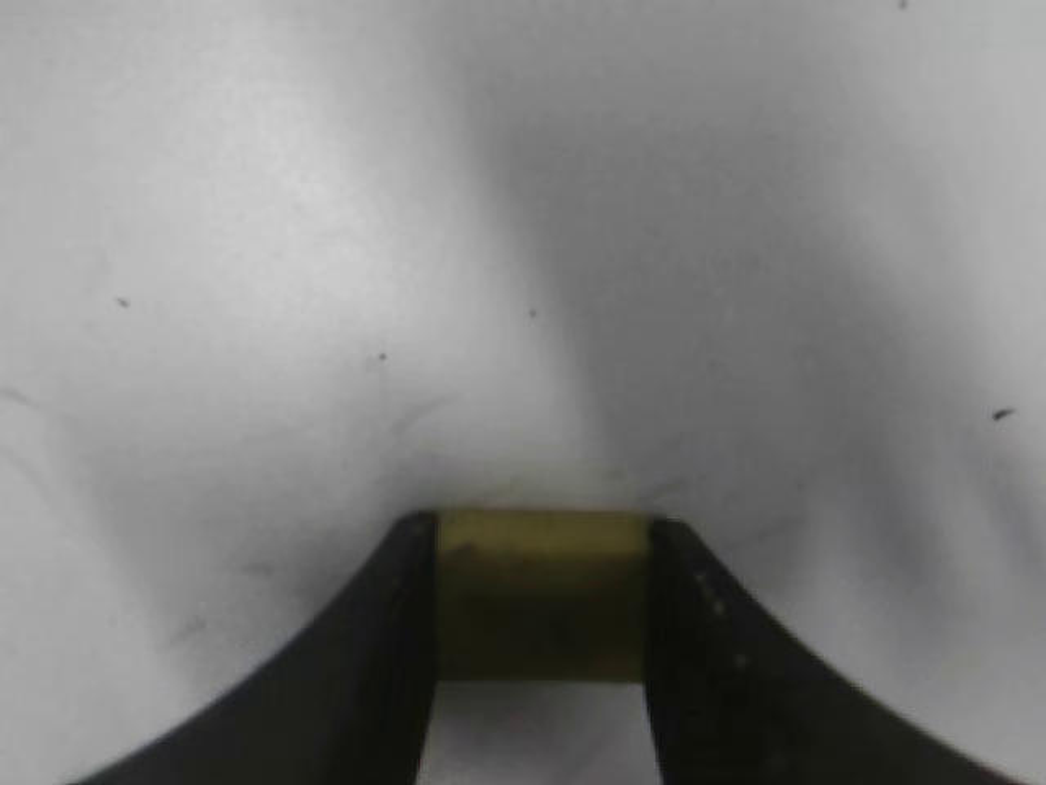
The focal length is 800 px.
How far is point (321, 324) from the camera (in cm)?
11.5
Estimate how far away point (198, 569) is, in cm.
12.5
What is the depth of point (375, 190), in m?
0.110
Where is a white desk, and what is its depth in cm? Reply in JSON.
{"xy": [327, 244], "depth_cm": 11.2}
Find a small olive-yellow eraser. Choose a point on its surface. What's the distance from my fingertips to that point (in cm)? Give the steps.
Where the fingertips would meet: at (538, 573), depth ≈ 12.0 cm
Small olive-yellow eraser: at (540, 597), depth ≈ 11.3 cm
Forward = object depth - fingertip depth = 11.3 - 12.0 = -0.7 cm
Right of the fingertips ≈ 0.0 cm
Down from the fingertips ≈ 0.1 cm
Total distance = √(forward² + right² + down²) = √((-0.7)² + 0.0² + 0.1²) = 0.7 cm
